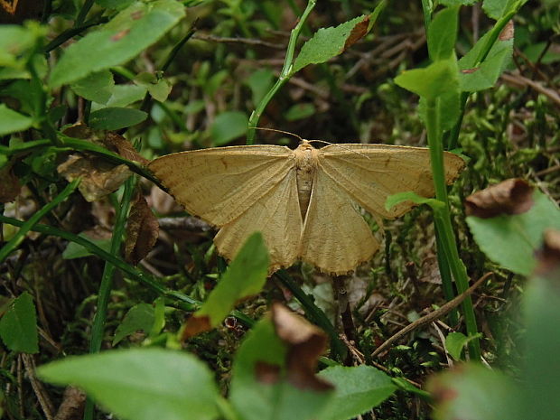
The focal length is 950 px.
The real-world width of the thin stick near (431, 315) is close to 0.1 centimetres.
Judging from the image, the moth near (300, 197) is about 4.5 centimetres long.
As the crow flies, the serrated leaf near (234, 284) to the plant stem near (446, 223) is 3.2 centimetres.
